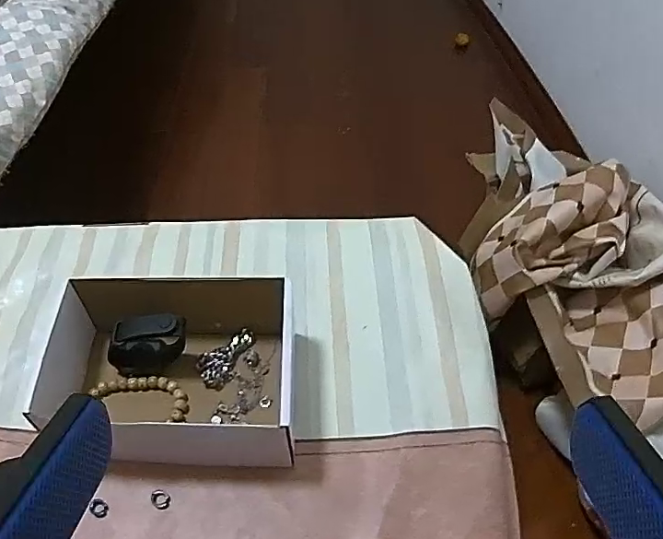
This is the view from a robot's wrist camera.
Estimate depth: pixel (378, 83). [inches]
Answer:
About 59.0 inches.
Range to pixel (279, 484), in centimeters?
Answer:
About 36.7 centimeters.
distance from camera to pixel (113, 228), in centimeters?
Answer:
About 52.4 centimeters.
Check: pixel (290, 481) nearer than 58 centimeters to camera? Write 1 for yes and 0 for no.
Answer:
1
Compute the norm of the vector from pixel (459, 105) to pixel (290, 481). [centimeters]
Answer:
About 126.4 centimeters.
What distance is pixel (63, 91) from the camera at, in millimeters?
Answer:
About 1488 millimeters.
